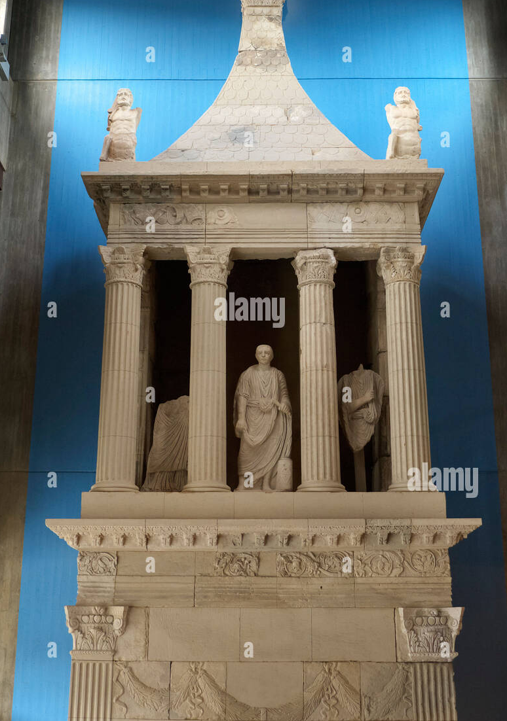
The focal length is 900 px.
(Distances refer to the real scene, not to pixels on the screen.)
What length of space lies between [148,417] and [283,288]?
3957 mm

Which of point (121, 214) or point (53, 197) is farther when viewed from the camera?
point (53, 197)

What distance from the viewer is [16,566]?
59.8ft

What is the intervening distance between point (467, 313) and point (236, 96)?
22.6 feet

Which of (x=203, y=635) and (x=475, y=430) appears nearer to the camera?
(x=203, y=635)

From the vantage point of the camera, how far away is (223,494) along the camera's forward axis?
14479mm

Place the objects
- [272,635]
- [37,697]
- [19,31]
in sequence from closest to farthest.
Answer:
[272,635] → [37,697] → [19,31]

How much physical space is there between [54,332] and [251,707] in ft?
31.1

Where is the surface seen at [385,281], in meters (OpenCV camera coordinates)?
(2.34, -1.40, 15.85)

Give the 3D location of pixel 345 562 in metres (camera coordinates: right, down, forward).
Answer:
(1.44, 3.17, 14.13)

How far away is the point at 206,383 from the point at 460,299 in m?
7.23

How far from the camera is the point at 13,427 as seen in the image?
19.0 m

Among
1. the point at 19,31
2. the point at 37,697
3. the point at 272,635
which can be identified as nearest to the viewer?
the point at 272,635

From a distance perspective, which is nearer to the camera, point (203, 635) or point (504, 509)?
point (203, 635)

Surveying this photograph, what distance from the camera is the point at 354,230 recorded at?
15922 millimetres

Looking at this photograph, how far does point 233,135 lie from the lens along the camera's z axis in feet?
55.2

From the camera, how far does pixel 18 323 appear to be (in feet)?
64.5

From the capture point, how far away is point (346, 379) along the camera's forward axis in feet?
54.5

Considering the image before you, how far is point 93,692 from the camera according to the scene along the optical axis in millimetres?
13587

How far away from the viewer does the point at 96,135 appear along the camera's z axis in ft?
68.0

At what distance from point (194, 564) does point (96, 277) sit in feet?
26.5

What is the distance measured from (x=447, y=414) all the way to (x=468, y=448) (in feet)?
2.72

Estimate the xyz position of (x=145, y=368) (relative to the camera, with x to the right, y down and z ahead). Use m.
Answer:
(-2.02, 0.14, 16.76)
